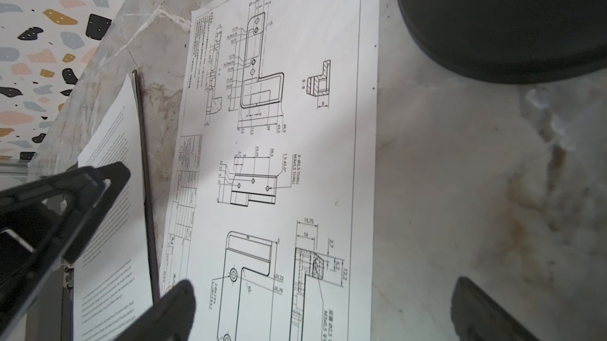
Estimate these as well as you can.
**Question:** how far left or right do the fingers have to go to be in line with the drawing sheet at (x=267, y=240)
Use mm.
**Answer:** 34 millimeters to the left.

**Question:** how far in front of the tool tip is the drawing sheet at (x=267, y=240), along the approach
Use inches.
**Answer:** About 2.5 inches.

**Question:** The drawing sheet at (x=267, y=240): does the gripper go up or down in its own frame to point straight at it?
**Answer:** Down.

